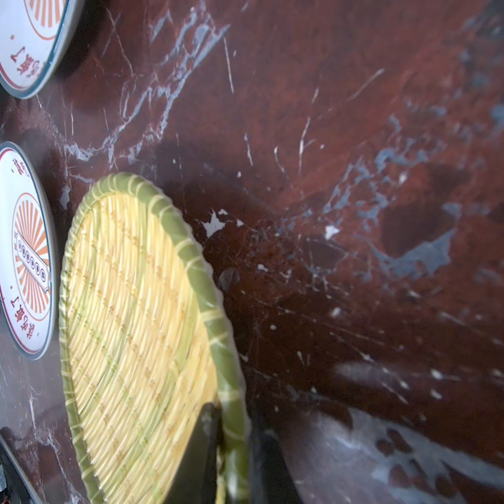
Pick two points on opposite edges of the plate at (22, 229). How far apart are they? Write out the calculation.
Physical size ≈ 17.2 cm
Opposite edges: (7, 142), (41, 356)
Apparent size = √((41 - 7)² + (356 - 142)²) = 217 px
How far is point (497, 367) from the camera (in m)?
0.070
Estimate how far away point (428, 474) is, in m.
0.081
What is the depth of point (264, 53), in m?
0.102
